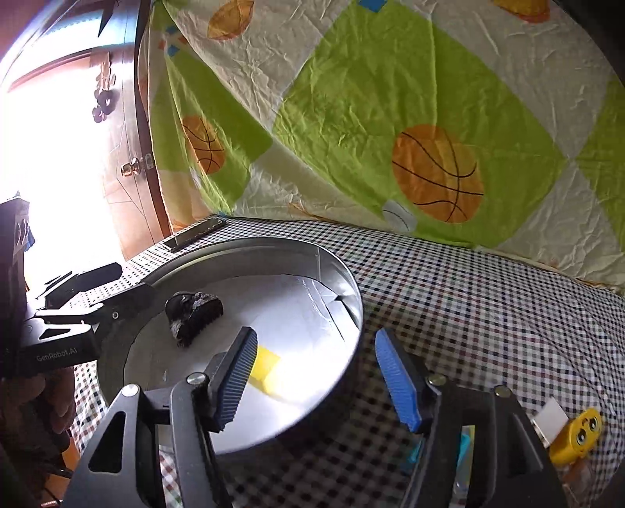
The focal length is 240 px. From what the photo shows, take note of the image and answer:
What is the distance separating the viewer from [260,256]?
322 mm

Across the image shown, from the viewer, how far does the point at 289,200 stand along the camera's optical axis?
0.494 metres

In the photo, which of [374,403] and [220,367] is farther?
[374,403]

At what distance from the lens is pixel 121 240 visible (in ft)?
3.314

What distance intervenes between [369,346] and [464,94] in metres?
0.366

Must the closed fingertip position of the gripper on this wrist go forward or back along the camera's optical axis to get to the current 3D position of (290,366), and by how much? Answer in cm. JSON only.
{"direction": "forward", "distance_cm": 8.1}

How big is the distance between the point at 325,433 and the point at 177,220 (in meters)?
0.723

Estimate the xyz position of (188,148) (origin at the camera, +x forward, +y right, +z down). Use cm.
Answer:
(50.6, -33.1, -31.5)

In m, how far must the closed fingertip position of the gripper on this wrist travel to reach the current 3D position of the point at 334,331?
0.117

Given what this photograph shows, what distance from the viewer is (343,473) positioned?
12.6cm

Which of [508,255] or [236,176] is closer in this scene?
[508,255]

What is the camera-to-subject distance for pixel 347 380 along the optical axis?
143 millimetres

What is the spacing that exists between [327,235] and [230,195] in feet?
0.854

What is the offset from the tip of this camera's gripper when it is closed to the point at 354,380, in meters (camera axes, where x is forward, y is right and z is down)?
(0.038, 0.028, 0.048)

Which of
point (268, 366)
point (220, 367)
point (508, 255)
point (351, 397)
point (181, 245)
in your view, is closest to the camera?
point (220, 367)

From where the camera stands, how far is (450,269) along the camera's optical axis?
0.327m

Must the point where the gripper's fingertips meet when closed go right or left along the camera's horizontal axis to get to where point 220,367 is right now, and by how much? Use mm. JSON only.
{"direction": "left", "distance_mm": 38}

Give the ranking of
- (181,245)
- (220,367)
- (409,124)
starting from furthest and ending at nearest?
(181,245) > (409,124) > (220,367)

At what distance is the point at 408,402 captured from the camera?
0.069 meters

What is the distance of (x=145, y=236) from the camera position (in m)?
0.806

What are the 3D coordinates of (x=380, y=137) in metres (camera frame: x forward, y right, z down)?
(0.327, 0.102, -0.206)

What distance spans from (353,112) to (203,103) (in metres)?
0.367

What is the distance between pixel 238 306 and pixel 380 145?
0.317 m

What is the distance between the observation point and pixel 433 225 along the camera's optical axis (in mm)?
378

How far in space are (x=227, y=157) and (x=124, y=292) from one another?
0.399 meters

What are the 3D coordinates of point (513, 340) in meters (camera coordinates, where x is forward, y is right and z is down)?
(0.199, 0.231, 0.083)

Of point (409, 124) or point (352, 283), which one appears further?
point (409, 124)
